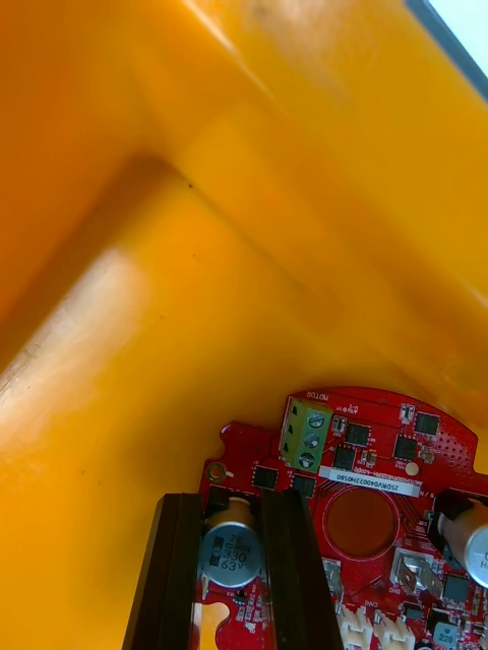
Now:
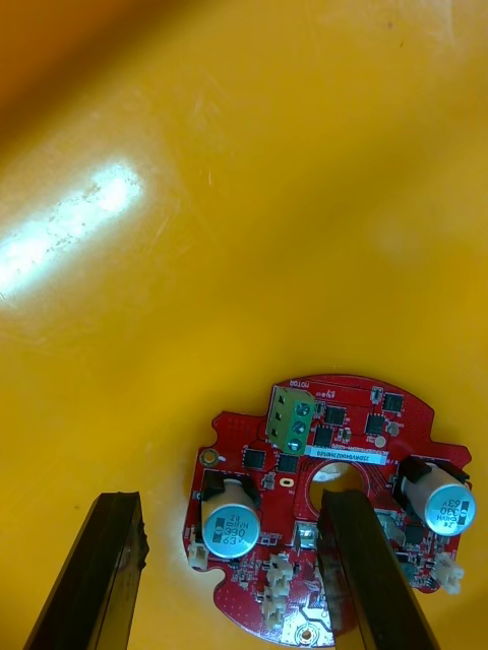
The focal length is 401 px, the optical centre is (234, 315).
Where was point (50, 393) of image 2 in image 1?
out of view
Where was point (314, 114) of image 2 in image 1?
[41, 558]
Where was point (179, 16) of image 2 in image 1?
out of view
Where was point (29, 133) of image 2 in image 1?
out of view
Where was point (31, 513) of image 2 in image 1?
out of view
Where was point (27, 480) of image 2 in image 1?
out of view
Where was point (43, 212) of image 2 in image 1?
out of view
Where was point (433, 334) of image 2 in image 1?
out of view
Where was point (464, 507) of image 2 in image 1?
out of view
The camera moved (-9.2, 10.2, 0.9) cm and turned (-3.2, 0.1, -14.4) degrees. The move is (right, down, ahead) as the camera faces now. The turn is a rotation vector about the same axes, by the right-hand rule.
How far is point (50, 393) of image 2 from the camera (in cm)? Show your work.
In image 1: out of view, so can't triangulate
Estimated depth ~ 12.0 cm
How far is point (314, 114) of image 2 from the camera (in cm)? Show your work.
In image 1: (41, 558)
Lens distortion: too large to triangulate
Estimated depth ~ 10.7 cm
